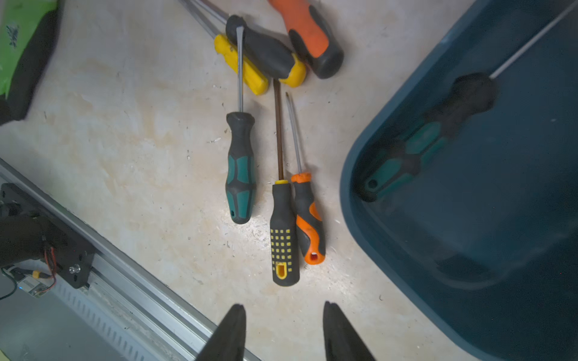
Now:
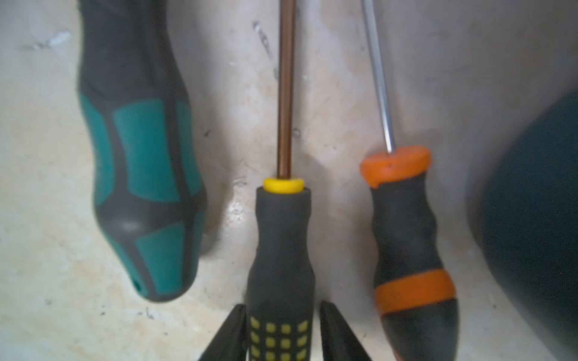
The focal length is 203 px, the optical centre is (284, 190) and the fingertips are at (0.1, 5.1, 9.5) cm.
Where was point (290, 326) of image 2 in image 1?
[283, 230]
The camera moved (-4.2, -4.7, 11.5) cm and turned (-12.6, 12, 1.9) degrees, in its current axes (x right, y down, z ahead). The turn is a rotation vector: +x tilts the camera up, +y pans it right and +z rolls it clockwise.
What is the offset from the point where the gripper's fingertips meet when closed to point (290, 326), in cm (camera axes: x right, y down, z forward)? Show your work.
Same point in image 1: (283, 230)
Lens distortion: small
Without the rotation = (283, 230) rotated by (12.6, -12, -1.9) degrees = (241, 186)
Shift in y = 186 - 326 = -140 px
Pixels from centre = 186 - 190 = -4 px
Depth = (focal length · move down - pixels from centre · move ahead) / shift = (203 · (-4.7) - (-4) · 11.5) / (-140) = (-954.1 - (-46)) / (-140) = -908.1 / (-140) = 6.5 cm
Right of the camera ≈ 0.2 cm
Down from the camera ≈ 4.0 cm
Offset = (right, down, depth) - fingertips = (0.2, 4.0, 6.5) - (0.1, 5.1, 9.5) = (0.1, -1.1, -3.0) cm
Between the fingers? no
